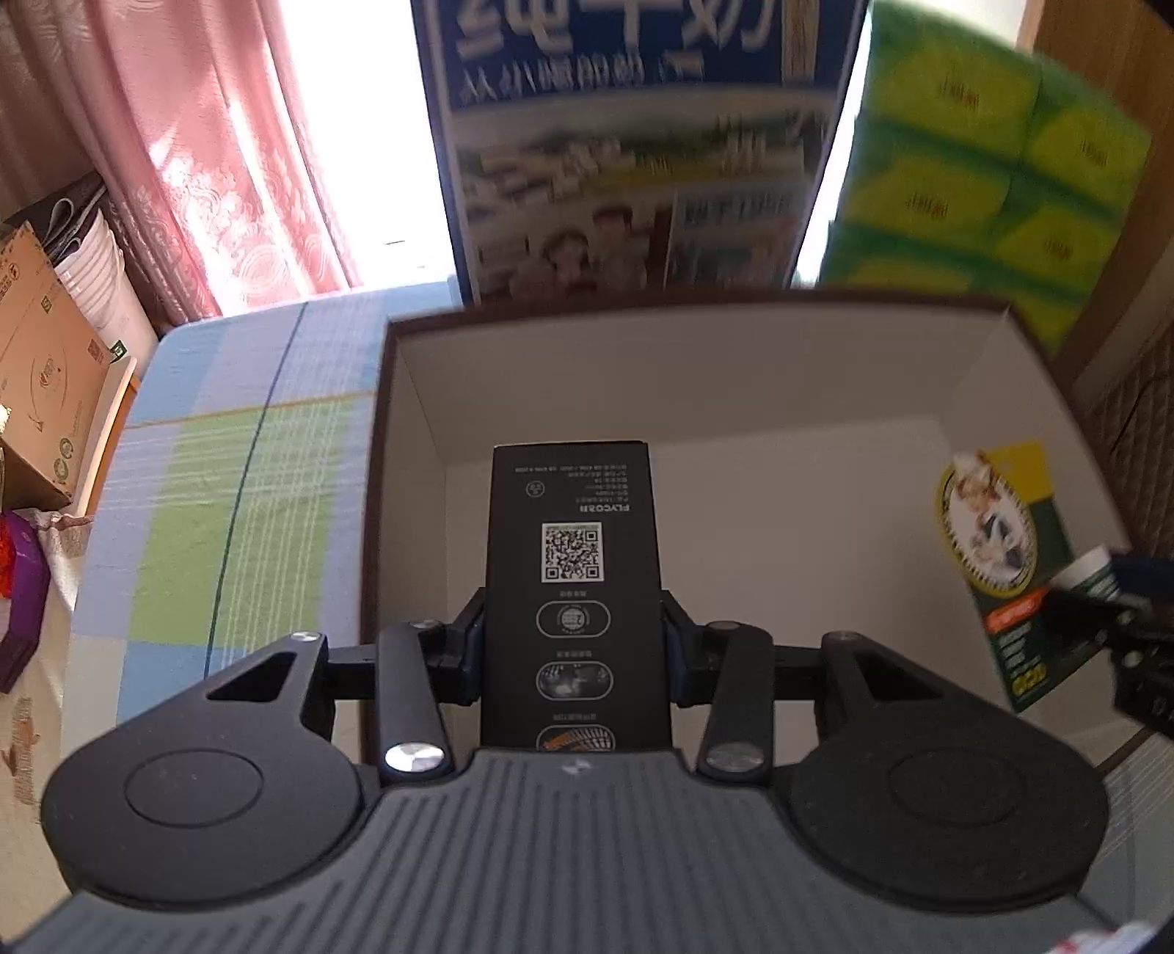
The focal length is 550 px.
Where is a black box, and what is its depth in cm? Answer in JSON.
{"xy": [577, 677], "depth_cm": 11.2}
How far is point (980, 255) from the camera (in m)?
0.30
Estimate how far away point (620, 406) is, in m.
0.28
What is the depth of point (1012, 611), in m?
0.16
